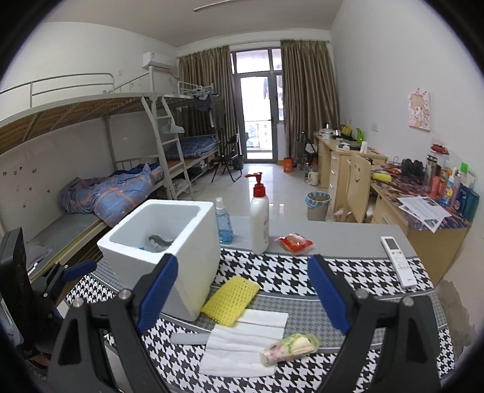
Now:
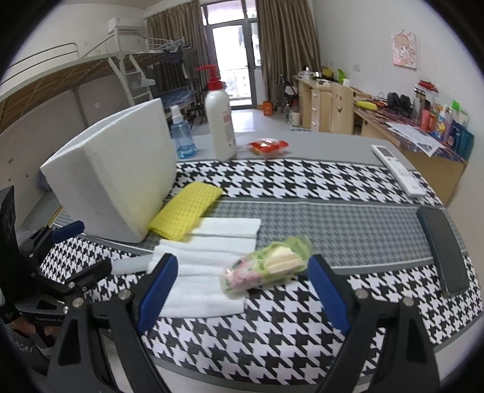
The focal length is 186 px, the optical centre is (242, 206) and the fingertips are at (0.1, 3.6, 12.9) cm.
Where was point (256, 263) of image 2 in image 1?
[287, 349]
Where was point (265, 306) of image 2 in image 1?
[287, 371]
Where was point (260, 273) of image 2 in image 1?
[288, 355]
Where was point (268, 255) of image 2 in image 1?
[293, 344]
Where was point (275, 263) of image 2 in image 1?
[297, 349]
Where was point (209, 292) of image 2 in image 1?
[251, 362]
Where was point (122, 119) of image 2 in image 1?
[191, 234]
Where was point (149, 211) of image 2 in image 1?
[201, 297]
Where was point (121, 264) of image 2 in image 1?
[180, 337]
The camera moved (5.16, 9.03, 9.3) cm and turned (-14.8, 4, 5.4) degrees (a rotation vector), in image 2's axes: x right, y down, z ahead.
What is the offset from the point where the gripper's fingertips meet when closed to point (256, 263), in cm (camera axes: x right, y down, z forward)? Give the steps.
Match in image 1: (287, 349)
Lens distortion: too large to triangulate
Estimated depth ~ 15.9 cm
Right of the camera ~ 1.3 cm
Down from the camera ~ 5.1 cm
From the fingertips = (right, down, depth) - fingertips = (1.3, 5.1, 15.9) - (0.1, 3.6, 12.9) = (1.2, 1.5, 3.0) cm
Between the fingers? no
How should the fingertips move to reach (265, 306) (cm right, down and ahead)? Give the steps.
Match in image 1: (287, 371)
Lens distortion: too large to triangulate
Estimated depth ~ 16.2 cm
Right of the camera ~ 2.2 cm
Down from the camera ~ 9.9 cm
From the fingertips = (right, down, depth) - fingertips = (2.2, 9.9, 16.2) - (0.1, 3.6, 12.9) = (2.1, 6.3, 3.3) cm
Between the fingers? no
